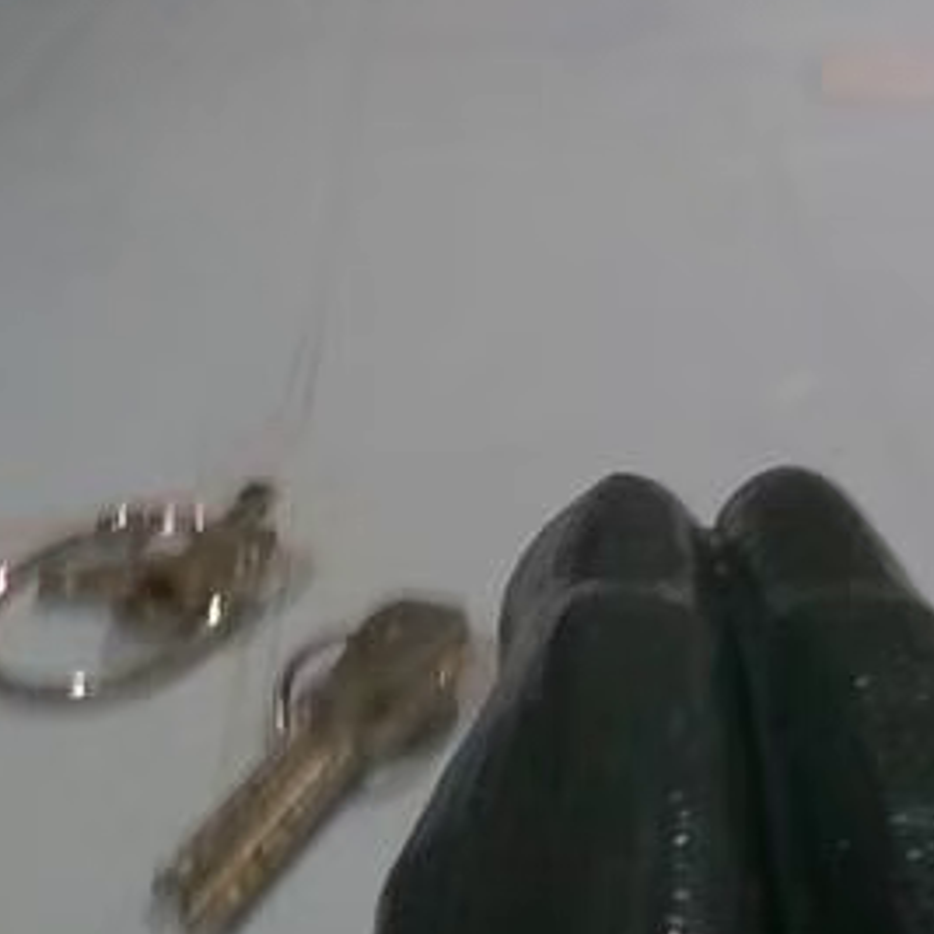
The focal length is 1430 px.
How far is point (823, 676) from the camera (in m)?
0.071
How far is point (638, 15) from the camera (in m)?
0.499
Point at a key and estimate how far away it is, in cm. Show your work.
Position in the image: (383, 701)
Edge pixels: (155, 895), (459, 611)
Apparent span = √((459 − 155)² + (895 − 611)²) = 416 px
Physical span ≈ 5.4 cm
Depth = focal length × physical span / apparent span = 1430 × 5.4 / 416 = 18.6 cm
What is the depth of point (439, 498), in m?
0.242
